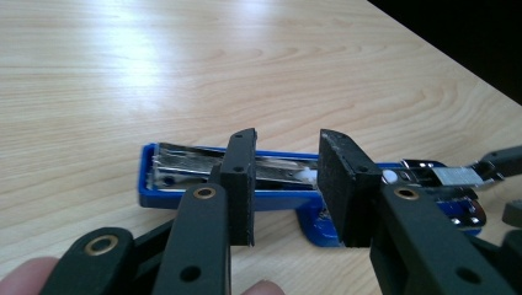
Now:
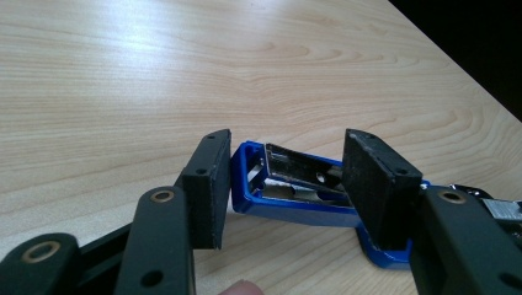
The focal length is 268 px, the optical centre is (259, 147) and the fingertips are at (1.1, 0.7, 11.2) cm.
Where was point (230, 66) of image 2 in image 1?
[176, 77]
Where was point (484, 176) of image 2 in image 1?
[451, 150]
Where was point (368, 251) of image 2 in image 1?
[307, 231]
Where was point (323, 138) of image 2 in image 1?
[268, 132]
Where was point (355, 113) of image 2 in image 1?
[307, 105]
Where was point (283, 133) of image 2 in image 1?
[226, 132]
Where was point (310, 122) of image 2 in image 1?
[256, 118]
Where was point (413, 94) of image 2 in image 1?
[376, 79]
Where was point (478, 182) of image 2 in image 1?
[443, 156]
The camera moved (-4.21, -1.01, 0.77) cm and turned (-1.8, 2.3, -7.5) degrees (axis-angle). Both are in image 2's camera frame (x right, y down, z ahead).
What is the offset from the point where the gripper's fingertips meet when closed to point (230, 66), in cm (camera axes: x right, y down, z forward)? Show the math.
Same point in image 1: (176, 77)
Lens distortion: small
With the camera's turn undone = (176, 77) rotated by (1.8, -2.3, 7.5) degrees = (174, 56)
Parallax in x = 174 − 230 = -56 px
Pixels from centre = 174 − 259 = -85 px
Depth = (focal length × move right − pixels from centre × move ahead) ÷ parallax = (268 × (-4.21) − (-85) × 0.77) ÷ (-56) = (-1128.28 − (-65.45)) ÷ (-56) = -1062.83 ÷ (-56) = 19.0 cm
Right of the camera = (x − centre x) × depth ÷ focal length = (230 − 259) × 19.0 ÷ 268 = -2.1 cm
Down from the camera = (y − centre y) × depth ÷ focal length = (66 − 147) × 19.0 ÷ 268 = -5.7 cm
From the fingertips = (right, down, depth) − fingertips = (-2.1, -5.7, 19.0) − (1.1, 0.7, 11.2) = (-3.2, -6.4, 7.8) cm
Would closing now pinch that exact spot? no
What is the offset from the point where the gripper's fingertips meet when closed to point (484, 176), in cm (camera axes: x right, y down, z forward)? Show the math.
Same point in image 1: (451, 150)
Lens distortion: small
With the camera's turn undone = (451, 150) rotated by (1.8, -2.3, 7.5) degrees = (434, 165)
Parallax in x = 434 − 484 = -50 px
Pixels from centre = 434 − 259 = 175 px
Depth = (focal length × move right − pixels from centre × move ahead) ÷ parallax = (268 × (-4.21) − 175 × 0.77) ÷ (-50) = (-1128.28 − 134.75) ÷ (-50) = -1263.03 ÷ (-50) = 25.3 cm
Right of the camera ≈ 21.5 cm
Down from the camera ≈ 2.8 cm
From the fingertips = (right, down, depth) − fingertips = (21.5, 2.8, 25.3) − (1.1, 0.7, 11.2) = (20.4, 2.1, 14.1) cm
Would closing now pinch that exact spot? no
